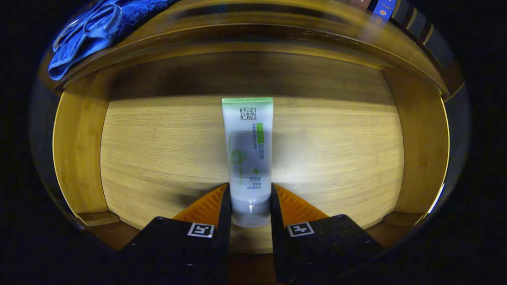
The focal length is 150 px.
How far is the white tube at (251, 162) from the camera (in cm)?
12.6
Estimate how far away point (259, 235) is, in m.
0.141
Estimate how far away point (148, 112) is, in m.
0.171
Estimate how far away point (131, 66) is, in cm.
18.9
